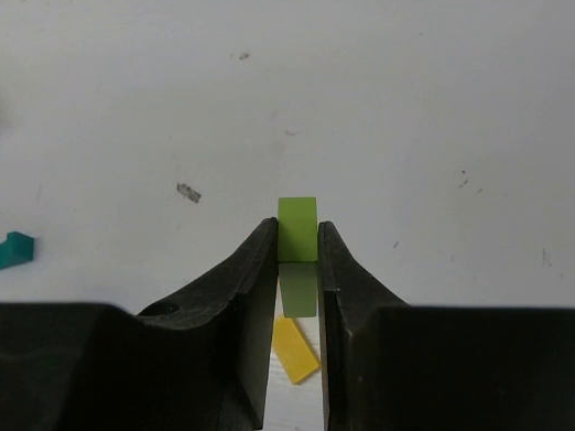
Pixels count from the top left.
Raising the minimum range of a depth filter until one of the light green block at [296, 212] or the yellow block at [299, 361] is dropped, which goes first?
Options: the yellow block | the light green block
the light green block

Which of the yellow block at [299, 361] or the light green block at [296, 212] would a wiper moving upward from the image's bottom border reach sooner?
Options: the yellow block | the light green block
the yellow block

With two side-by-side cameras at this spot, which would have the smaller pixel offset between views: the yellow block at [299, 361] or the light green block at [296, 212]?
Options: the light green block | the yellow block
the yellow block

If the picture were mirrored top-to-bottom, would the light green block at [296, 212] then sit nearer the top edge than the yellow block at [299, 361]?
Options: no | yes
no

